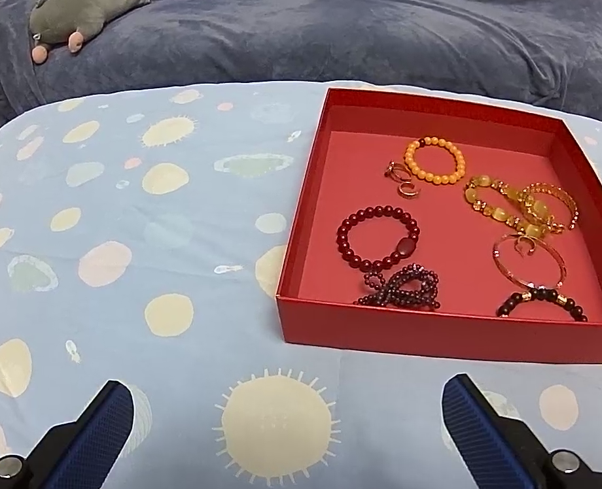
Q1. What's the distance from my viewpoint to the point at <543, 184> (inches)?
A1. 12.7 in

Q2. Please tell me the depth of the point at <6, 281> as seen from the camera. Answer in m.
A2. 0.285 m

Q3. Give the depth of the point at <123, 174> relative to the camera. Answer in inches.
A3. 14.7 in

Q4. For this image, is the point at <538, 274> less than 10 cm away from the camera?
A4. no

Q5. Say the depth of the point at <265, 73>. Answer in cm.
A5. 85.0 cm

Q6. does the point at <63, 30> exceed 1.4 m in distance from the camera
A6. no

